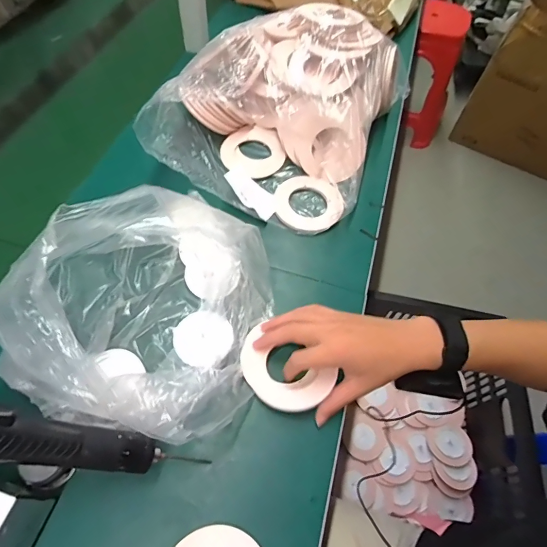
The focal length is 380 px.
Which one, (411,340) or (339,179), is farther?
(339,179)

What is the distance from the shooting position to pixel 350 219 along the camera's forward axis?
22.27 inches

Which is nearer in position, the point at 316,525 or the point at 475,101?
the point at 316,525

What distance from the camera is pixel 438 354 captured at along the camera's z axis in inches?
15.30

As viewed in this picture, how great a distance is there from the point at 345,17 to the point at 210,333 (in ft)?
1.708

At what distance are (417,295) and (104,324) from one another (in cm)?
235.5

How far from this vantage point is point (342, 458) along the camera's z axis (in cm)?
88.3

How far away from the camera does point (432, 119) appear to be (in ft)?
5.668

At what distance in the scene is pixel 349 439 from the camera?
903mm

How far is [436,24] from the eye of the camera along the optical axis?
1.476m

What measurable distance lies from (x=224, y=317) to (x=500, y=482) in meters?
0.749

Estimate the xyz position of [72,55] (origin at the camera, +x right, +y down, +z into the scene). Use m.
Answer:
(-0.504, -0.546, 0.950)

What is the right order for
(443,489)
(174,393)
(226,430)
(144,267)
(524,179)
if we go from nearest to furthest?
(174,393) → (226,430) → (144,267) → (443,489) → (524,179)

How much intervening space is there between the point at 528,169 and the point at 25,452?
2.187 m

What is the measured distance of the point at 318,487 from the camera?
38.5 centimetres

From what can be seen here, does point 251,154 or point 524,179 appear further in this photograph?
point 524,179

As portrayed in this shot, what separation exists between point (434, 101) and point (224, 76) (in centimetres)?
150.5

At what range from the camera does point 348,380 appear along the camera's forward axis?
40.3 cm

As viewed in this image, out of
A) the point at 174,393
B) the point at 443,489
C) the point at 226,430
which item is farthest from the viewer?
the point at 443,489

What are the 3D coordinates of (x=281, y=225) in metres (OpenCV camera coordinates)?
(0.011, -0.068, 0.541)

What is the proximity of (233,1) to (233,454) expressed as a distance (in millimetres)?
951

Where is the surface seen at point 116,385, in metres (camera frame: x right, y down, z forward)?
(-0.138, 0.099, 0.335)

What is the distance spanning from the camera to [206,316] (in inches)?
17.98
